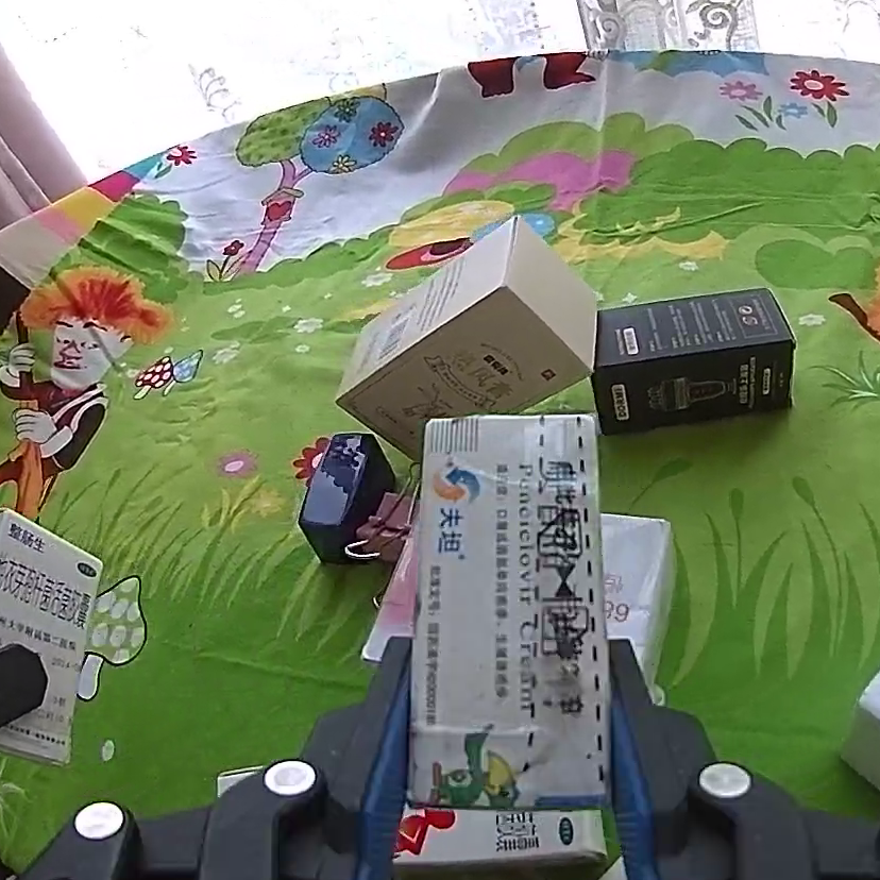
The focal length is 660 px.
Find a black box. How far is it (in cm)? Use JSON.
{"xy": [698, 358], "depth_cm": 24.1}
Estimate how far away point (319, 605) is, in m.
0.257
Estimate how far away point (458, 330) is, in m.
0.228
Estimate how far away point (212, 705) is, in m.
0.238
